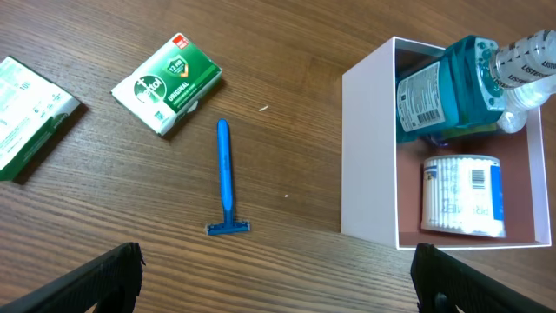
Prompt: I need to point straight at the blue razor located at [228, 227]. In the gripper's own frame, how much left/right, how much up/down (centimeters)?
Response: 4.8 to the left, then 11.0 down

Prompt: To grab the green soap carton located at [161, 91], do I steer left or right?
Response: left

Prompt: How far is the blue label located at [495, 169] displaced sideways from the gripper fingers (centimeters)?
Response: 23.1 to the right

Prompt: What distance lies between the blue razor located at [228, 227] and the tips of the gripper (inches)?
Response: 7.4

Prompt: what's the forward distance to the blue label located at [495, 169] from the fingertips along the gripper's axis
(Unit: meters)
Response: 0.190

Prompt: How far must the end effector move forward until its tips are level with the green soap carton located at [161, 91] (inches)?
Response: 7.2

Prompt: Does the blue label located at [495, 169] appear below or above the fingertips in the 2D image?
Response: above

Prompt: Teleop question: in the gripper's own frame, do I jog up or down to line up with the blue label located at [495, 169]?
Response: down

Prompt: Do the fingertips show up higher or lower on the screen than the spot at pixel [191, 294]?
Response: higher

